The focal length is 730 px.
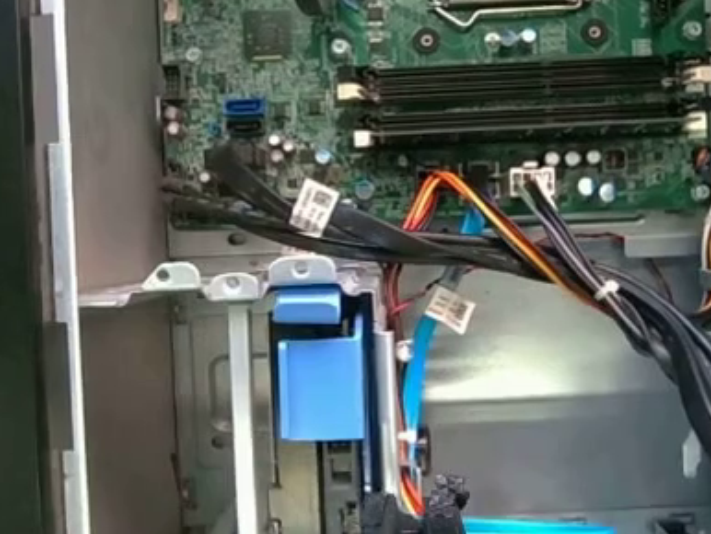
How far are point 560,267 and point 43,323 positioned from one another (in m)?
0.182

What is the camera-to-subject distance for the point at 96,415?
0.810 feet

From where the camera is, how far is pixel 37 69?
17.6 centimetres

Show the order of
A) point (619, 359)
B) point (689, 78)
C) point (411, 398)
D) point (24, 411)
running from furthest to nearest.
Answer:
point (619, 359) > point (689, 78) > point (411, 398) > point (24, 411)

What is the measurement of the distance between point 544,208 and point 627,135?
0.232 ft

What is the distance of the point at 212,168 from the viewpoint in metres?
0.286

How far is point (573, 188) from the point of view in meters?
0.321

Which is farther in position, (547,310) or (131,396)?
(547,310)

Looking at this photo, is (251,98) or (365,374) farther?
(251,98)

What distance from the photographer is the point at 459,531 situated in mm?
141

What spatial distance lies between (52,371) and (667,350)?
0.666ft

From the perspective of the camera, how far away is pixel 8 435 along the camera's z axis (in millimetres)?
176

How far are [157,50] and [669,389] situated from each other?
0.285 metres

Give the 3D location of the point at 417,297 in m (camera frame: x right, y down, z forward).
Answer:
(0.025, 0.012, 0.290)

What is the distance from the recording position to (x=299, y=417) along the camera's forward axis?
18.9cm

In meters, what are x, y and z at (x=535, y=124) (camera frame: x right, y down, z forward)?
(0.078, -0.062, 0.312)

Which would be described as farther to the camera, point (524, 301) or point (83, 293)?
point (524, 301)

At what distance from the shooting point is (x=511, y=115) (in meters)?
0.313

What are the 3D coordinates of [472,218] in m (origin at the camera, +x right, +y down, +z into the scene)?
(0.047, -0.019, 0.289)

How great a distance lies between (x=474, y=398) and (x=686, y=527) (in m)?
0.114

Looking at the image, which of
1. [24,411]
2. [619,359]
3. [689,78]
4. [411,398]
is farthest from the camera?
[619,359]

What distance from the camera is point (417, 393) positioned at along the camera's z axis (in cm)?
28.2

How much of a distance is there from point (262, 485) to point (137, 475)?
0.341 ft
